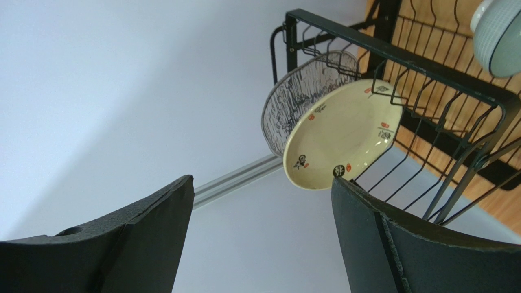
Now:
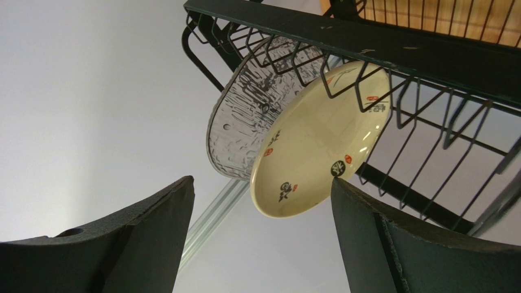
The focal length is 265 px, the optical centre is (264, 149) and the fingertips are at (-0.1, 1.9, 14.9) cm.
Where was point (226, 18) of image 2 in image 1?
[320, 27]
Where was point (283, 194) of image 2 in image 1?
[298, 164]
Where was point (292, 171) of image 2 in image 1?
[311, 149]
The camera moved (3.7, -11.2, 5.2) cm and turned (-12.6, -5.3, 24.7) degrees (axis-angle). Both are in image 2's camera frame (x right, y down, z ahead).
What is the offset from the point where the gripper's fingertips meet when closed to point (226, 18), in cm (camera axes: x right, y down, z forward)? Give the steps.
Match in image 1: (320, 27)
Lens distortion: small
With the camera's turn undone = (320, 27) rotated by (12.6, 5.3, -24.7) degrees = (276, -75)
Parallax in y = -75 − 18 = -93 px
Pixels from centre = -75 − 149 = -224 px
Depth = (focal length × move down − pixels from centre × move ahead) ÷ parallax = (265 × (-11.2) − (-224) × 5.2) ÷ (-93) = (-2968 − (-1164.8)) ÷ (-93) = -1803.2 ÷ (-93) = 19.4 cm
Right of the camera = (x − centre x) × depth ÷ focal length = (226 − 264) × 19.4 ÷ 265 = -2.8 cm
Down from the camera = (y − centre y) × depth ÷ focal length = (18 − 149) × 19.4 ÷ 265 = -9.6 cm
From the fingertips = (right, down, depth) − fingertips = (-2.8, -9.6, 19.4) − (-0.1, 1.9, 14.9) = (-2.7, -11.5, 4.5) cm
Between the fingers? no
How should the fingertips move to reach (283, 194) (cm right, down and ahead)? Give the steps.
Match in image 1: (298, 164)
Lens distortion: small
With the camera's turn undone = (298, 164) rotated by (12.6, 5.3, -24.7) degrees = (314, 85)
Parallax in y = 85 − 194 = -109 px
Pixels from centre = 85 − 149 = -64 px
Depth = (focal length × move down − pixels from centre × move ahead) ÷ parallax = (265 × (-11.2) − (-64) × 5.2) ÷ (-109) = (-2968 − (-332.8)) ÷ (-109) = -2635.2 ÷ (-109) = 24.2 cm
Right of the camera = (x − centre x) × depth ÷ focal length = (283 − 264) × 24.2 ÷ 265 = 1.7 cm
Down from the camera = (y − centre y) × depth ÷ focal length = (194 − 149) × 24.2 ÷ 265 = 4.1 cm
From the fingertips = (right, down, depth) − fingertips = (1.7, 4.1, 24.2) − (-0.1, 1.9, 14.9) = (1.8, 2.2, 9.3) cm
Between the fingers? no
